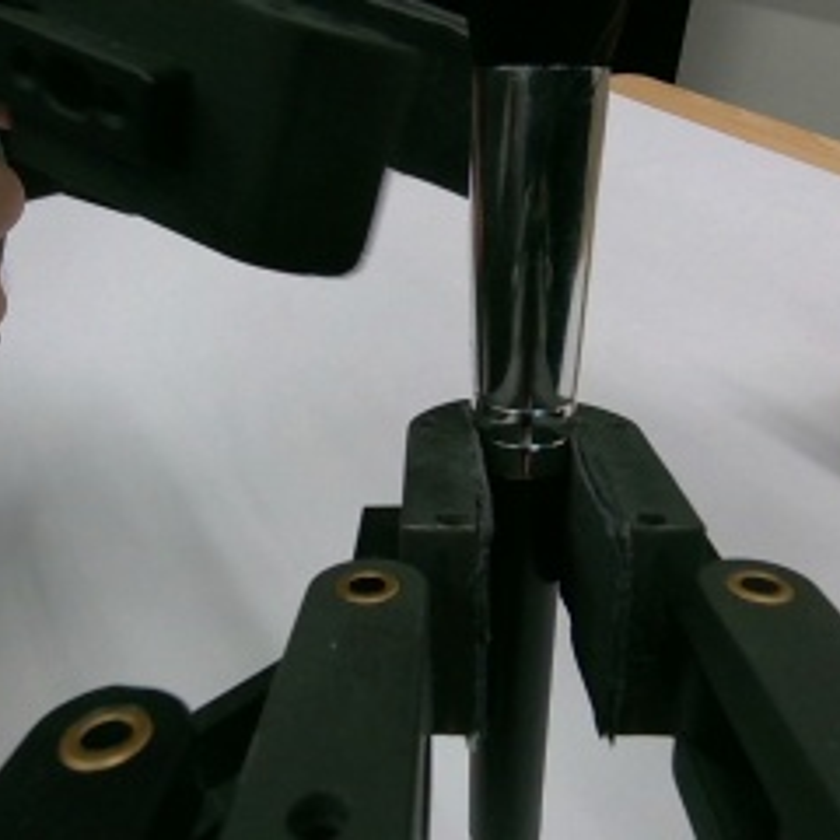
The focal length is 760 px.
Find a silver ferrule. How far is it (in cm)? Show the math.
Position in the image: (537, 103)
Opposite edges: (540, 68), (540, 470)
Size in the image = 470 - 68 = 402 px
True size ≈ 4.5 cm
Distance from the camera = focal length × true size / size in the image = 760 × 4.5 / 402 = 8.5 cm
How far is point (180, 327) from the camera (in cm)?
34.8
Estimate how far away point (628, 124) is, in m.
0.52
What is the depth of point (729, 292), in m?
0.36
